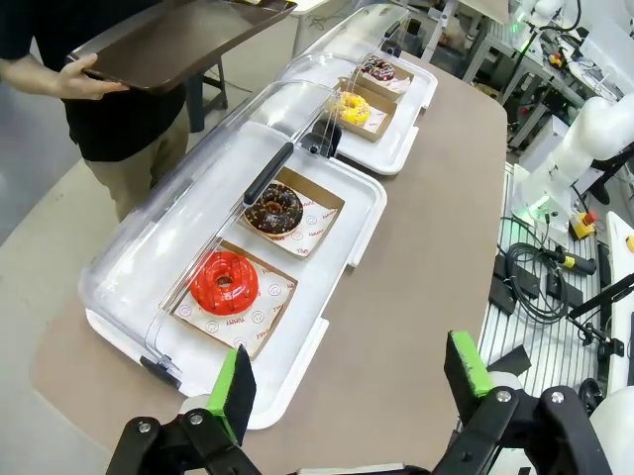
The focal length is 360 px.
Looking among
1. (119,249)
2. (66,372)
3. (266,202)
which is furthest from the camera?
(266,202)

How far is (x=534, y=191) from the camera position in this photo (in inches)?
35.09

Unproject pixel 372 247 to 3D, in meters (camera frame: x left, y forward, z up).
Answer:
(-0.094, 0.588, -0.009)

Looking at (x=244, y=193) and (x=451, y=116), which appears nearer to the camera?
(x=244, y=193)

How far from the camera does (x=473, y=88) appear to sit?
37.55 inches

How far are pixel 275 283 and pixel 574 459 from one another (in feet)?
1.523

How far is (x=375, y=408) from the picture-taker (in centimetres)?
46.0

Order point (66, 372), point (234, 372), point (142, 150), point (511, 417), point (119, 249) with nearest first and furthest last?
point (511, 417) < point (234, 372) < point (119, 249) < point (66, 372) < point (142, 150)

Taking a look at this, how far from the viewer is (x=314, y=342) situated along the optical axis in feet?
1.520

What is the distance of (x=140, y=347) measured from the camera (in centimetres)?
41.5

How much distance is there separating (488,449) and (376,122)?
0.751 metres

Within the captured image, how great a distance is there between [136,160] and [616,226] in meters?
1.511

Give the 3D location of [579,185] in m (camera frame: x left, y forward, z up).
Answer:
(-1.716, 1.874, 0.371)

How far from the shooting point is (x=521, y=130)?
2.186 meters

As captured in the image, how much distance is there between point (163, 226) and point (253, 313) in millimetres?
193

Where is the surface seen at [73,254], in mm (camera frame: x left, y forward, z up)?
(1061, 1324, -54)

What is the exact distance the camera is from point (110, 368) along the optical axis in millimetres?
403

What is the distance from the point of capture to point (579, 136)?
0.730 m

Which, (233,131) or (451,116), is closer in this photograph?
(233,131)

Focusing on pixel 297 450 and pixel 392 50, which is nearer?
pixel 297 450

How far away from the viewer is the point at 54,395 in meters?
0.363

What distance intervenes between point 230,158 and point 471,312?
0.458m

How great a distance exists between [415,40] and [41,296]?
274.9 cm
